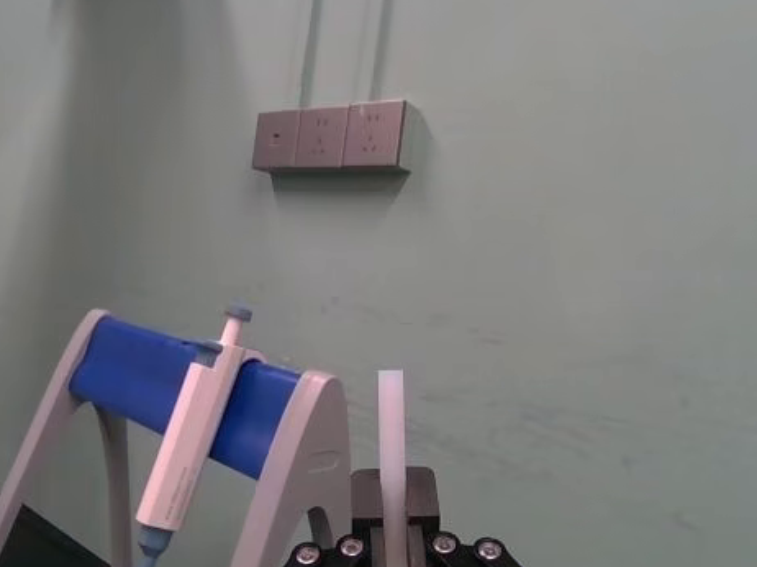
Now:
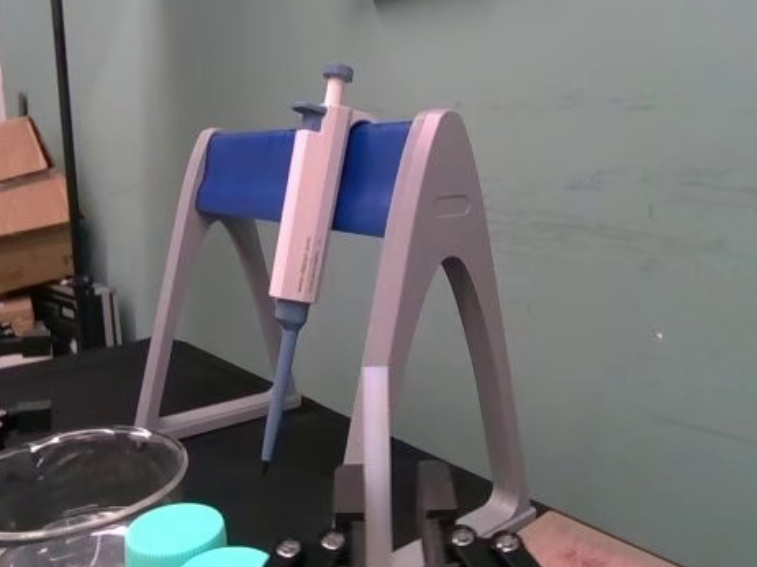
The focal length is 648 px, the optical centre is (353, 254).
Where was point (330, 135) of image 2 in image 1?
[221, 372]
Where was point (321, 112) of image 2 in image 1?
[217, 350]
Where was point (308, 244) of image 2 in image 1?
[183, 474]
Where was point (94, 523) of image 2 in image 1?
out of view
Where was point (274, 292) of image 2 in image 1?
[141, 518]
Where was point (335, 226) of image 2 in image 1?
[211, 455]
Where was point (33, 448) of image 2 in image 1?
out of view
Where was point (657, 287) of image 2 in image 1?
[492, 505]
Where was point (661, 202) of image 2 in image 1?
[501, 428]
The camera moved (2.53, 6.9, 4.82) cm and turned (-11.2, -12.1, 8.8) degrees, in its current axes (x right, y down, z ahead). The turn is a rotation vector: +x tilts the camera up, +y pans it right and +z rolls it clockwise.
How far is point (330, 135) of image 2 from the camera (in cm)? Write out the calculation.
In image 1: (221, 372)
Lens distortion: small
Without the rotation = (221, 372) rotated by (11.2, 12.1, -8.8) degrees = (370, 251)
Shift in y = 251 - 135 = 116 px
Pixels from centre = 251 - 254 = -3 px
Depth = (focal length * move down - pixels from centre * move ahead) / shift = (648 * 6.9 - (-3) * 4.82) / 116 = (4471.2 - (-14.46)) / 116 = 4485.66 / 116 = 38.7 cm
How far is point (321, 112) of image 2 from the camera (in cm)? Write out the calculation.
In image 1: (217, 350)
Lens distortion: small
Without the rotation = (217, 350) rotated by (11.2, 12.1, -8.8) degrees = (363, 231)
Shift in y = 231 - 112 = 119 px
Pixels from centre = 231 - 254 = -23 px
Depth = (focal length * move down - pixels from centre * move ahead) / shift = (648 * 6.9 - (-23) * 4.82) / 119 = (4471.2 - (-110.86)) / 119 = 4582.06 / 119 = 38.5 cm
